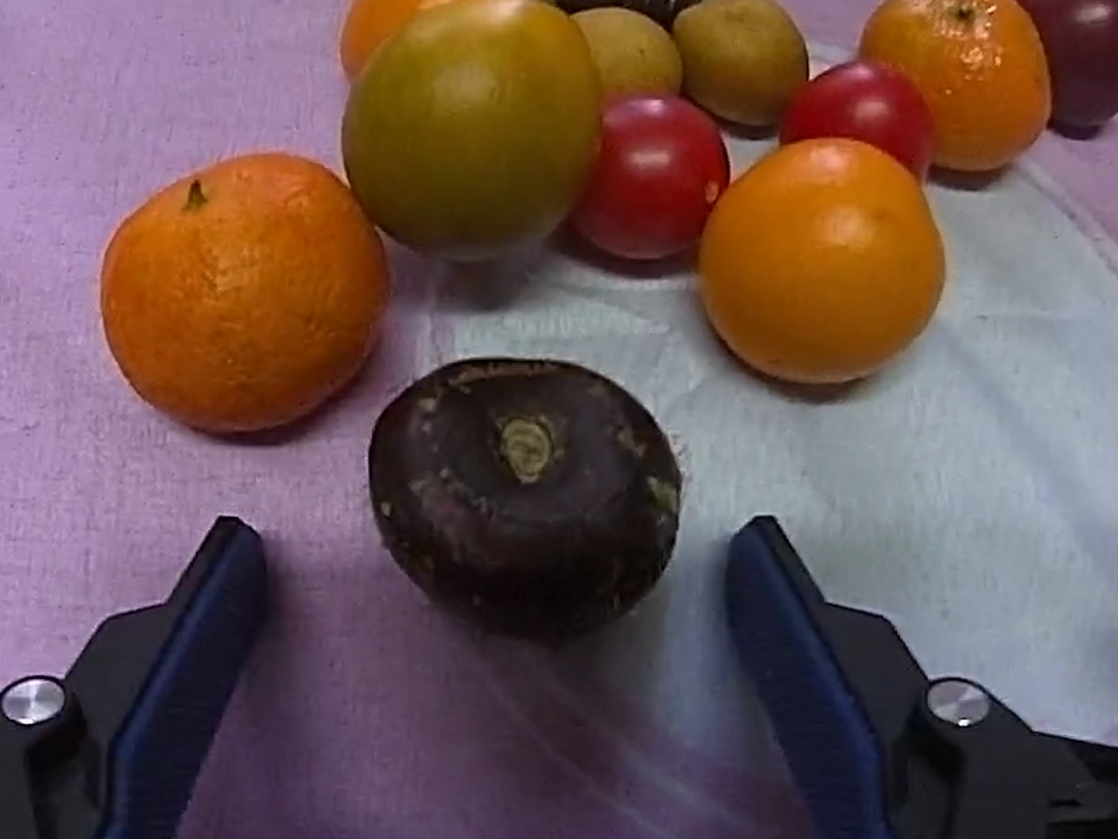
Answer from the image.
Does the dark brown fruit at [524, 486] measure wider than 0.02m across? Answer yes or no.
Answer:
yes
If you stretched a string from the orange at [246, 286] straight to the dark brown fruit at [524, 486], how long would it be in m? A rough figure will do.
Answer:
about 0.04m
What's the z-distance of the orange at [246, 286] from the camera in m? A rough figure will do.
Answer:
about 0.11m
